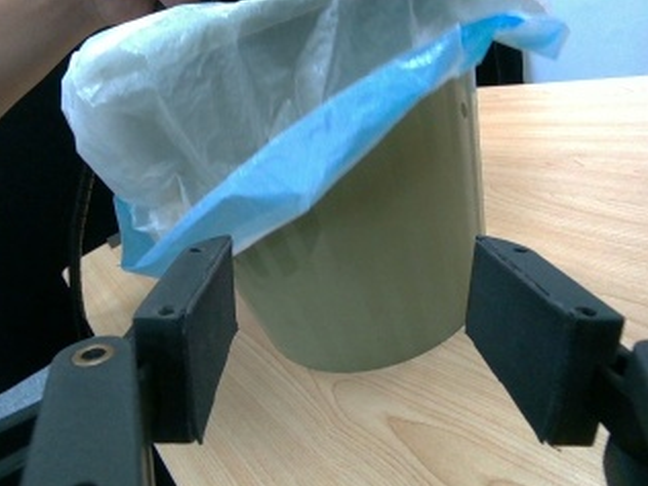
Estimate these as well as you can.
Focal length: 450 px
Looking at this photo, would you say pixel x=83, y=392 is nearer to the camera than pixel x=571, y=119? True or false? true
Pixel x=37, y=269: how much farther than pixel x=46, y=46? approx. 87.8cm
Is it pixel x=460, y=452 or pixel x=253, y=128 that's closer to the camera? pixel x=253, y=128
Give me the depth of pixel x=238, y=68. approx. 16.1cm
